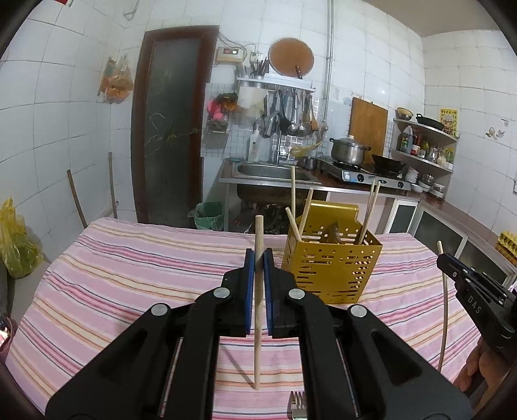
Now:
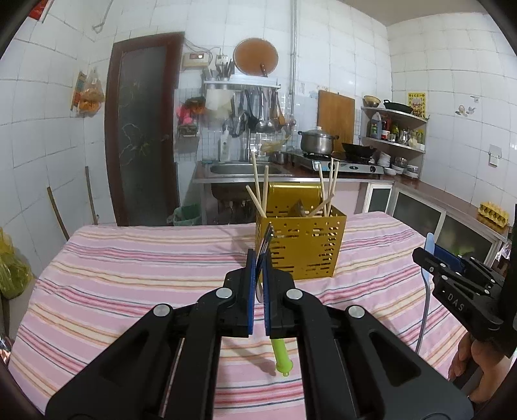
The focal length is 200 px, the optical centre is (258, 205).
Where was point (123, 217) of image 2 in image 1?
[143, 206]
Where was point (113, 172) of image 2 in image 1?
[137, 160]
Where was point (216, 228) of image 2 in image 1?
[241, 237]
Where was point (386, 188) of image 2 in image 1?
[411, 206]
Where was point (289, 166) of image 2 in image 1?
[317, 173]
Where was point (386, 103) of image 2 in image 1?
[419, 118]
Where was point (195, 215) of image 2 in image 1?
[217, 213]
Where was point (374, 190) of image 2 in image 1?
[399, 206]
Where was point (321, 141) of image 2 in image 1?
[352, 151]
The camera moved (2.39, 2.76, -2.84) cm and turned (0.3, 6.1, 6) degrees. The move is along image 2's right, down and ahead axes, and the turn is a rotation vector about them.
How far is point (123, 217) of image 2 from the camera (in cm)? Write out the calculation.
Same point in image 1: (143, 206)
Lens distortion: too large to triangulate
Estimated depth ≈ 151.4 cm
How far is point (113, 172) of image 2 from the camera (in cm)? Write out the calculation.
Same point in image 1: (137, 160)
Lens distortion: too large to triangulate
Estimated depth ≈ 134.9 cm
